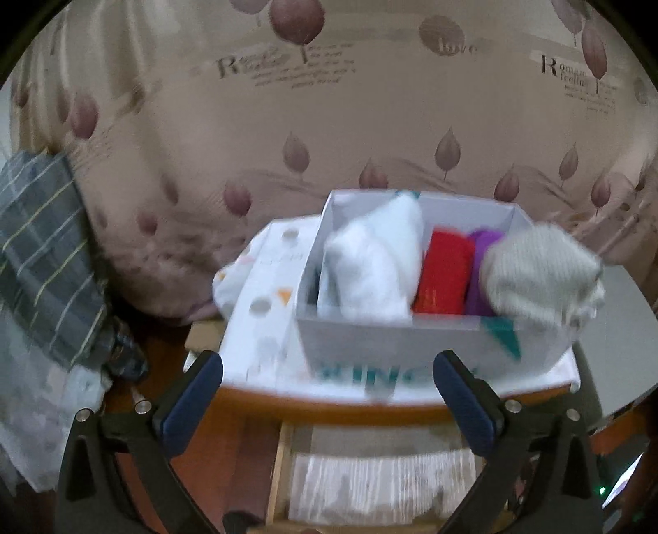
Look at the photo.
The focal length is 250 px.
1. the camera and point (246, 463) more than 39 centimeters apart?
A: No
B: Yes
B
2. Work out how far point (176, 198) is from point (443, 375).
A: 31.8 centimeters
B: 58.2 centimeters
B
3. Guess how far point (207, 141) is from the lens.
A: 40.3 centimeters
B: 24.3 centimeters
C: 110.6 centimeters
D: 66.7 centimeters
A
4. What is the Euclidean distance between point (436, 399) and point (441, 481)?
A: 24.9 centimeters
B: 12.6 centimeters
A
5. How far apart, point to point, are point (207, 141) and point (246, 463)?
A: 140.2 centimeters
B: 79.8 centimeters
B
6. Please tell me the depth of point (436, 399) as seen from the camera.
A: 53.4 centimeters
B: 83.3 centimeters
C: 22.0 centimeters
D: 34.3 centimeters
C
